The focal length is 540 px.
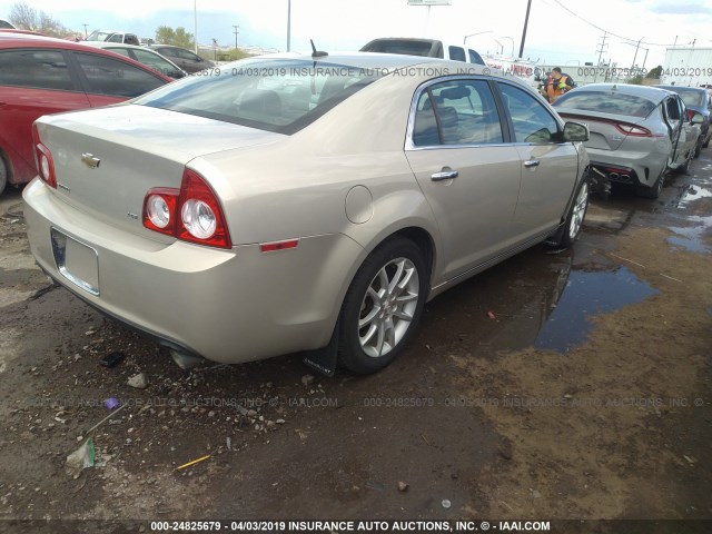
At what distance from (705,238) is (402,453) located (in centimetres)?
547

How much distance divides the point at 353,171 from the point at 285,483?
136 centimetres

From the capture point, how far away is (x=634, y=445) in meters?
2.56

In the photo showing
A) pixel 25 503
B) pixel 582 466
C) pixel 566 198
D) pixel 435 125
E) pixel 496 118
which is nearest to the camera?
pixel 25 503

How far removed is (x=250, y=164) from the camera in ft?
6.90

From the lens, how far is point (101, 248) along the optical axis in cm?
226

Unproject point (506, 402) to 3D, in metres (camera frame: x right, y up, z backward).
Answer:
(0.79, -0.71, -2.80)

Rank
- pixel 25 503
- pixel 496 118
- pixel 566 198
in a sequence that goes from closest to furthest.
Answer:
pixel 25 503, pixel 496 118, pixel 566 198

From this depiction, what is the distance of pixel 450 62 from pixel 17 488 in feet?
10.2

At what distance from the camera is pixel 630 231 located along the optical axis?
6.17m

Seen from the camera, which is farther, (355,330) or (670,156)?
(670,156)

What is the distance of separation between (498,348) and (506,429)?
80 cm

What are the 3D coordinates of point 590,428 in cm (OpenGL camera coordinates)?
(116, -80, -266)

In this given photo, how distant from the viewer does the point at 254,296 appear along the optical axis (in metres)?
2.13

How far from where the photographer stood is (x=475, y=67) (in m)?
3.51

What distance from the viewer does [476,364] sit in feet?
10.3

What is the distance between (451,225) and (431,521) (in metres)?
1.60

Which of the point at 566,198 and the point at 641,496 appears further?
the point at 566,198

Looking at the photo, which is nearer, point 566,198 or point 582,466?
point 582,466

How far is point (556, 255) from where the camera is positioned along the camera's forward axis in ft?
16.8

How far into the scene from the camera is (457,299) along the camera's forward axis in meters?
3.98

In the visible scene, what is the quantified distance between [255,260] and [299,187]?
36 centimetres

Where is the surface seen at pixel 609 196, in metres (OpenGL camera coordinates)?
(3.75, 1.05, -7.95)
